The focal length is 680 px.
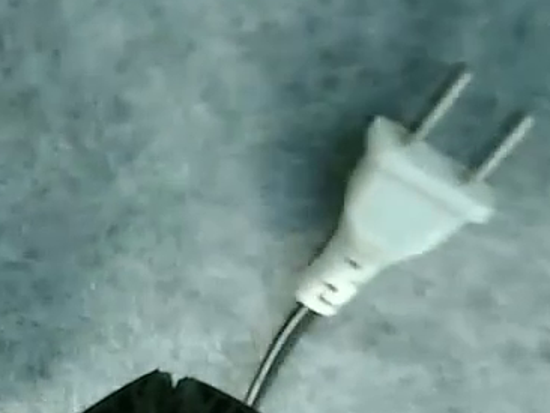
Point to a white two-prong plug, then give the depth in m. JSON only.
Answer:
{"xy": [403, 194], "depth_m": 0.126}

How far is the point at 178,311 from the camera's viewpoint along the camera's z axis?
14.9cm

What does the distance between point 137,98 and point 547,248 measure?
0.08m

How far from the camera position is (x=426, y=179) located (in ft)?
0.41

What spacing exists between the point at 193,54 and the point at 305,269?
0.157ft

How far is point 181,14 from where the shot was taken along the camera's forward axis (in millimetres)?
122

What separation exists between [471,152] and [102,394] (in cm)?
10.4

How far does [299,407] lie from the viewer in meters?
0.15

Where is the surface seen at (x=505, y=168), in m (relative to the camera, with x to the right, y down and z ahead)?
(0.040, -0.006, 0.124)

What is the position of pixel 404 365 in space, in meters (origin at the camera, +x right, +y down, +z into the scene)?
(0.028, 0.034, 0.144)

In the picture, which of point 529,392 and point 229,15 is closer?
point 229,15

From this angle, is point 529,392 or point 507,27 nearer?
point 507,27

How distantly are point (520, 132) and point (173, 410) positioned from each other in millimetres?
77

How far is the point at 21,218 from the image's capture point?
0.15m

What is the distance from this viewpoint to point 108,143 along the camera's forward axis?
0.14 meters

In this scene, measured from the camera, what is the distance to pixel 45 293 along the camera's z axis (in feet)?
0.50

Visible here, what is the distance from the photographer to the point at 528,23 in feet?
0.37
